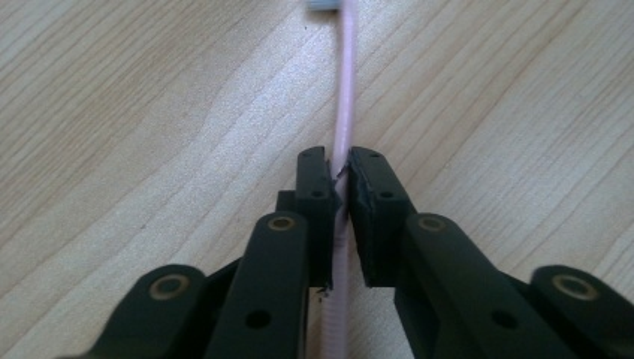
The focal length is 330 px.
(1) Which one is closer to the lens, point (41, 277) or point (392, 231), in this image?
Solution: point (392, 231)
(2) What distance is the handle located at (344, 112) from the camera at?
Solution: approximately 11 centimetres
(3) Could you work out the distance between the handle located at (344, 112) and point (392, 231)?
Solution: approximately 5 centimetres
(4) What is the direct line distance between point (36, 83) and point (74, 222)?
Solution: approximately 5 centimetres
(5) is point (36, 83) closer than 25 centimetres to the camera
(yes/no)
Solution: yes
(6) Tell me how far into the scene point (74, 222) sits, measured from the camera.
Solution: approximately 11 centimetres
